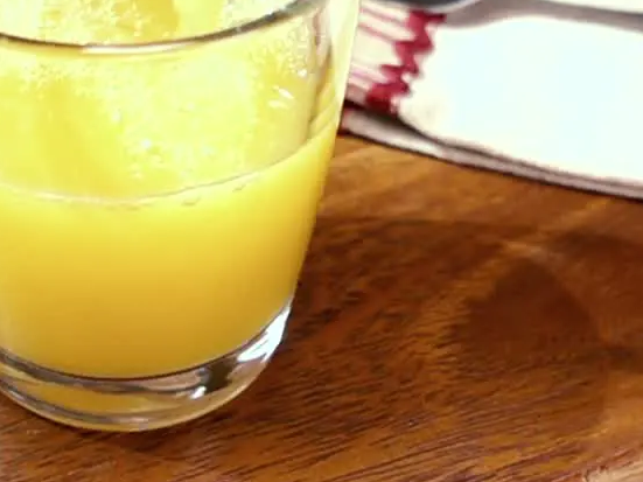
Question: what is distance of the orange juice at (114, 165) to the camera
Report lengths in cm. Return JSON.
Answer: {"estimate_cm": 36.5}

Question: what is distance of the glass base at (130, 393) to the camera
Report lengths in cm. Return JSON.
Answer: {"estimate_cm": 38.9}

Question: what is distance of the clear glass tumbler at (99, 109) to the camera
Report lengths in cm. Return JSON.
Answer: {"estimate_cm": 36.5}

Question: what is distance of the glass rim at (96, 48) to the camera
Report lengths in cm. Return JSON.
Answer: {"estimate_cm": 34.3}

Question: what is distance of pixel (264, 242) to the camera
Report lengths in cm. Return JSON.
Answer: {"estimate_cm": 37.9}

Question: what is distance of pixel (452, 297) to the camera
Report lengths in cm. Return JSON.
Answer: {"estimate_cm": 41.7}

